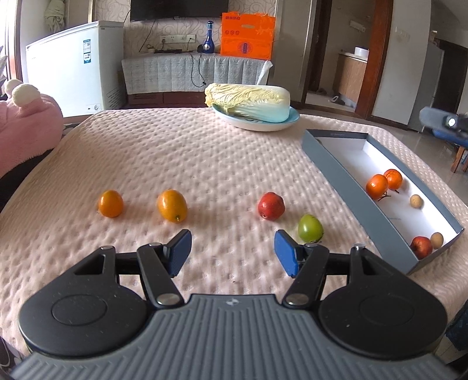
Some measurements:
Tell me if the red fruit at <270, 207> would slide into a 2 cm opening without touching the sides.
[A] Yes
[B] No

B

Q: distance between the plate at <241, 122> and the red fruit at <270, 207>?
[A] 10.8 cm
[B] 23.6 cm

B

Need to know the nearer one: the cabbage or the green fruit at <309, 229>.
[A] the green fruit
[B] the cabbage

A

